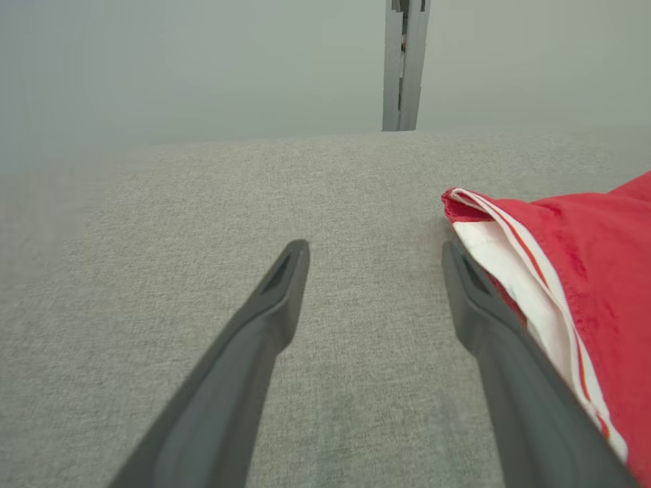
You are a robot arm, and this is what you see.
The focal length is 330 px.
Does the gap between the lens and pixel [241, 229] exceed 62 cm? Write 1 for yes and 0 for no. 0
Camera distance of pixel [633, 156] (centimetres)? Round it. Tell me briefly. The camera is separated from pixel [633, 156] by 30 cm.
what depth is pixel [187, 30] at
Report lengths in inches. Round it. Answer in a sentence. Seen from the camera, pixel [187, 30] lies at a depth of 22 in.
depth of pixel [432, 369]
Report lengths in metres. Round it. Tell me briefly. The depth of pixel [432, 369] is 0.16 m.
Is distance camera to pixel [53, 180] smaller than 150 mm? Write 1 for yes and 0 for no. 0
